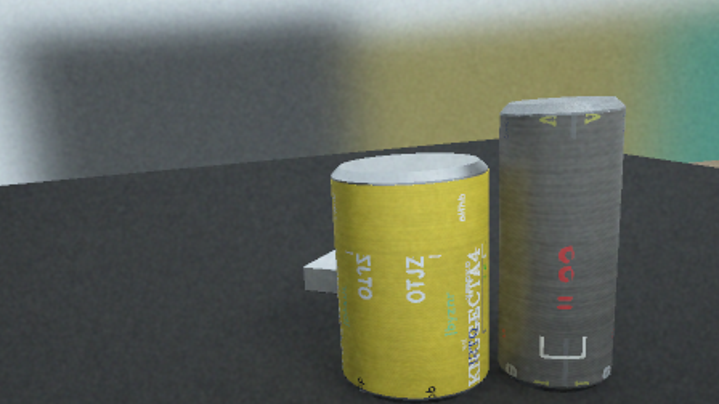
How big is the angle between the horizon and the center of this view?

About 10 deg

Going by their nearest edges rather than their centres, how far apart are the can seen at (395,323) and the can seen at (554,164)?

About 6 millimeters

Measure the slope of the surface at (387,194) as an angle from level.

About 90 deg

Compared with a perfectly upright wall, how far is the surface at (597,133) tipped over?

About 0 deg

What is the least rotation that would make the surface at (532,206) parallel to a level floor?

About 90 deg

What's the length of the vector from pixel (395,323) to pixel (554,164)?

About 97 millimeters

